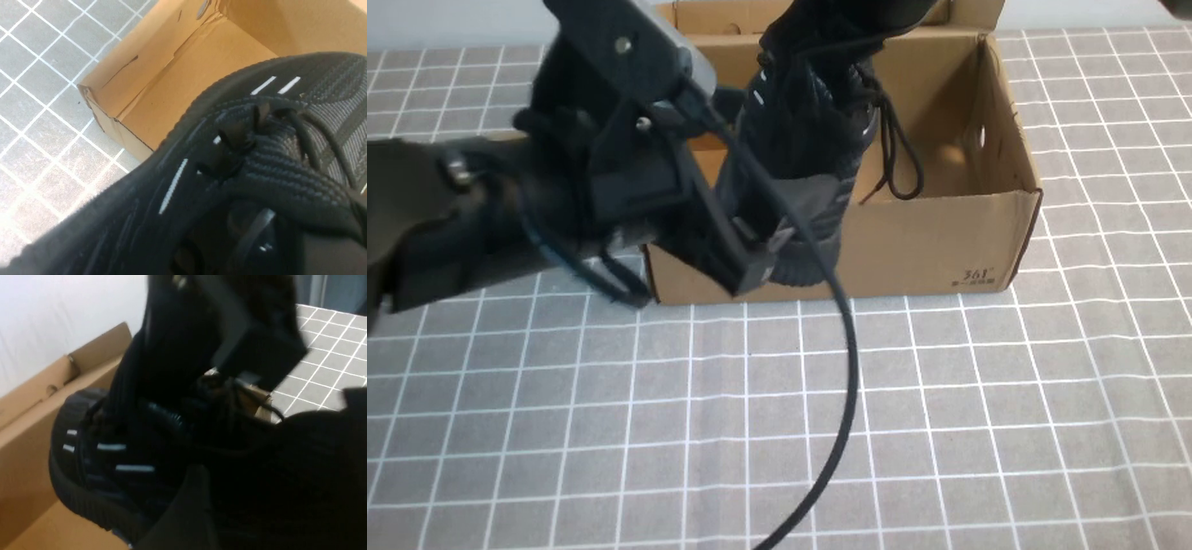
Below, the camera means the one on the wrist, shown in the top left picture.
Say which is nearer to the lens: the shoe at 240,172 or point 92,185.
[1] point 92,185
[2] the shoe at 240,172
2

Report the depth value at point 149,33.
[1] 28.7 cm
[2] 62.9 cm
1

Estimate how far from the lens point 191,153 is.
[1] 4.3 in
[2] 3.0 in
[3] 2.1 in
1

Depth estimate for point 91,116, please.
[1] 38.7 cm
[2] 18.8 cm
1

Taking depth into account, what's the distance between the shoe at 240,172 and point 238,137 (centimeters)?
1.2 cm

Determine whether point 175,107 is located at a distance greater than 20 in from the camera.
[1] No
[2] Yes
1

